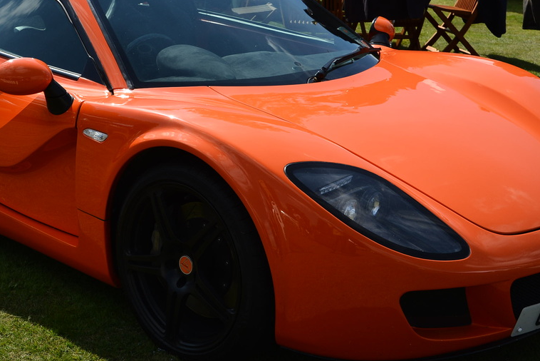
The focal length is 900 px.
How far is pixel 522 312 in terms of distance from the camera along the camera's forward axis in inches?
110

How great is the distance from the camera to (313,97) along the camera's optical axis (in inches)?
128

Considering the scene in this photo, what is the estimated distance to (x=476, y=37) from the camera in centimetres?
1022

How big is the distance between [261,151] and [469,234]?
0.67 metres

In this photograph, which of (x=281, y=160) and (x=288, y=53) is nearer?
(x=281, y=160)

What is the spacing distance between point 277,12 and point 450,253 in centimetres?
169

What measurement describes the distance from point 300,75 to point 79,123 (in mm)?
865

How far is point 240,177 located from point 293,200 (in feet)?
0.63

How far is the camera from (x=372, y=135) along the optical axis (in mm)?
2980

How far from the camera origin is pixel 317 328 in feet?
8.95

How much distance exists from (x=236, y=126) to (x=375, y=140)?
17.9 inches

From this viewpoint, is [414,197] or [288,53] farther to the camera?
[288,53]

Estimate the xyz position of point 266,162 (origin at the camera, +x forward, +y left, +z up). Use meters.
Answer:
(2.75, 0.01, 0.06)

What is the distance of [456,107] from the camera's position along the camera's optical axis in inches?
132

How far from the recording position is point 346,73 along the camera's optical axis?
11.7 feet

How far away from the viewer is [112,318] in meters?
3.38

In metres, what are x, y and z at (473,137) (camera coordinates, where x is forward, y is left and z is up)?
(3.14, -0.70, 0.15)

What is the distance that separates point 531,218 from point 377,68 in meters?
1.11

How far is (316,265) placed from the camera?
2.66 meters

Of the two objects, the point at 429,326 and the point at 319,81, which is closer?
the point at 429,326

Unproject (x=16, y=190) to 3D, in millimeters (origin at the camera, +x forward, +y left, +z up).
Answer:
(3557, 1015, -41)
